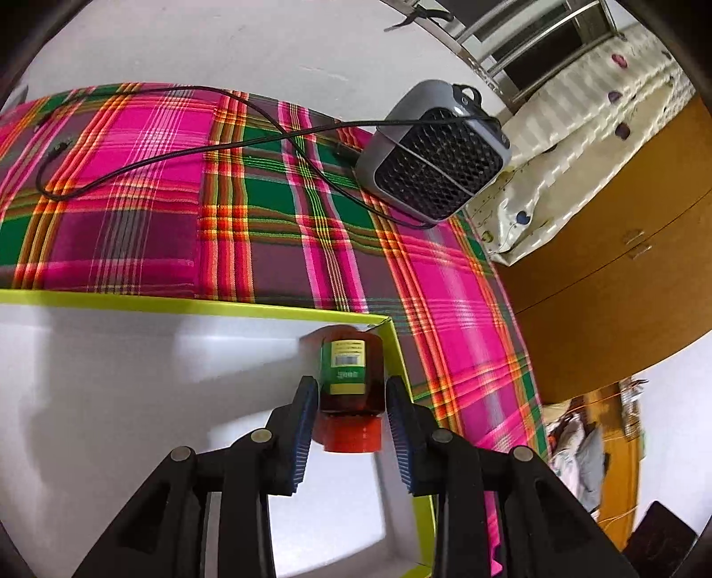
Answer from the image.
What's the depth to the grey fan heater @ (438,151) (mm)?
Around 194 millimeters.
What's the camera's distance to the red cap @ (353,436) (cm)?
Around 11.2 centimeters.
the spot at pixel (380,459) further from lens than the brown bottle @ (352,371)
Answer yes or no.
yes
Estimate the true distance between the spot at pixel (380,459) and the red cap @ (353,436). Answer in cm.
Roughly 4.3 centimeters.
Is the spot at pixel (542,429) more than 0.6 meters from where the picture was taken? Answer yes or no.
no
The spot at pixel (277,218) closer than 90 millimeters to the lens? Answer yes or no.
no
